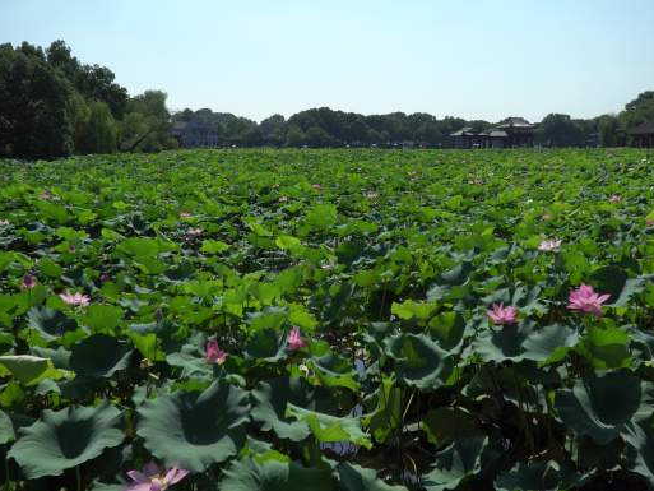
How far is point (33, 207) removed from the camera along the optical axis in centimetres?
676

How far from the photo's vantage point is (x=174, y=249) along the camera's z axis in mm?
4034

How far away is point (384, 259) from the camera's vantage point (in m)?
3.24

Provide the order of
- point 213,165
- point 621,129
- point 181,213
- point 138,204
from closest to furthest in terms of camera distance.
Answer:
point 181,213 → point 138,204 → point 213,165 → point 621,129

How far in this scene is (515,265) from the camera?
306cm

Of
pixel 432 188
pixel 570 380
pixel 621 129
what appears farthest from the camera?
pixel 621 129

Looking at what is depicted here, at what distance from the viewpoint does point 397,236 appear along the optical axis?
4.54 meters

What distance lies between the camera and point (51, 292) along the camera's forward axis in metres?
3.03

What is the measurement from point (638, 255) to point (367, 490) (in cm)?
298

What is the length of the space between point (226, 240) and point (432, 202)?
11.8 feet

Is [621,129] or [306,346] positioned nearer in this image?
[306,346]

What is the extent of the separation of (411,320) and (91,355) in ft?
3.66

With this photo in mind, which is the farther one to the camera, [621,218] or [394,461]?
[621,218]

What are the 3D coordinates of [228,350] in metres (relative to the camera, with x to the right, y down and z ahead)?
(-0.38, 0.41, 2.32)

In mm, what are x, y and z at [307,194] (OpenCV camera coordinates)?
(-289, -789, 9013)

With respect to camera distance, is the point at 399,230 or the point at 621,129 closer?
the point at 399,230

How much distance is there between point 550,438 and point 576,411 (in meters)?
0.27

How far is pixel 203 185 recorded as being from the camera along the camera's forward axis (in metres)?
10.2

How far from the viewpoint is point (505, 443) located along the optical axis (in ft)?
5.68

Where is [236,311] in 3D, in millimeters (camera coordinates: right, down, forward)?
(-354, 261, 2317)

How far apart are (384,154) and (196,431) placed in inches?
1006

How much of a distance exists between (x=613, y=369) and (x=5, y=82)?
29199mm

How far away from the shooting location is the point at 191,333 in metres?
2.12
